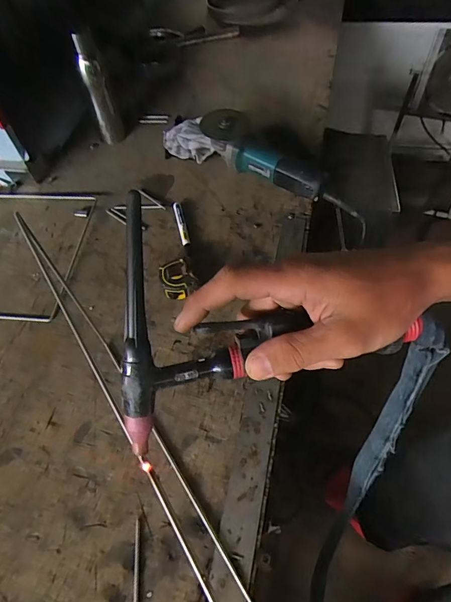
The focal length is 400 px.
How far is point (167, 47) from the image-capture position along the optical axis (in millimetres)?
1020

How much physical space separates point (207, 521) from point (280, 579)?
77.0 centimetres

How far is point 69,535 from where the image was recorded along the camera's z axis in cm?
51.0

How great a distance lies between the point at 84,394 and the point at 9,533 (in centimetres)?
19.5

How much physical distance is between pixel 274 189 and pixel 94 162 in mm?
432

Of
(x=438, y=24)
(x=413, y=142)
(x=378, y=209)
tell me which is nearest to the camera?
(x=378, y=209)

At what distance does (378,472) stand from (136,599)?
1.090 ft

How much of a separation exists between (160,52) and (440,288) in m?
1.048

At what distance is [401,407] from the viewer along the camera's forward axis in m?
0.388

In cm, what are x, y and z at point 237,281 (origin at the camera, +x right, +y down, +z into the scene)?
(0.7, -1.1, 23.4)

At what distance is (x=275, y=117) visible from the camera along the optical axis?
1039 mm

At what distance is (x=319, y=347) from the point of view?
0.231 meters

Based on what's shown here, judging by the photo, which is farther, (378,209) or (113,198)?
(378,209)

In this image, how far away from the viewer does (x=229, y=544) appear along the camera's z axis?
49.2 cm

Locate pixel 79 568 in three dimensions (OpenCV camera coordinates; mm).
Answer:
(-181, 329, 489)

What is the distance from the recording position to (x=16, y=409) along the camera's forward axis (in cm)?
60.8

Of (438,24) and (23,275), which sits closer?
(23,275)

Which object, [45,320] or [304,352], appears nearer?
[304,352]

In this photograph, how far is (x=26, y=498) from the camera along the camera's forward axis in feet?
1.761

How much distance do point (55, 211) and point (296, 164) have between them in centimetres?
51.3

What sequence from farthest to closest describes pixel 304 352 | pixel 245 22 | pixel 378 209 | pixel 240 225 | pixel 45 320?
pixel 245 22
pixel 378 209
pixel 240 225
pixel 45 320
pixel 304 352

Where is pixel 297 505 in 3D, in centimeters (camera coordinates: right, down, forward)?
(21.0, 59.9, 116.3)

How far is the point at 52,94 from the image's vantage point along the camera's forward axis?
0.840 metres
